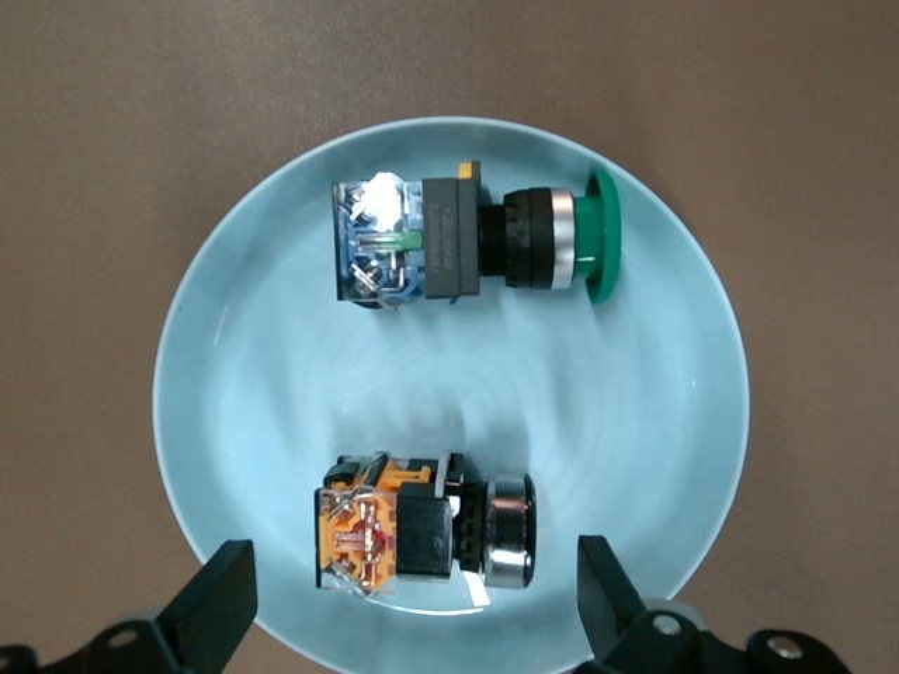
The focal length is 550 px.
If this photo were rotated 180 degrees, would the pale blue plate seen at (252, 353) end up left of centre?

No.

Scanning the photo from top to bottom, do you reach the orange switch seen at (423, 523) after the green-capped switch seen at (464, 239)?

Yes.

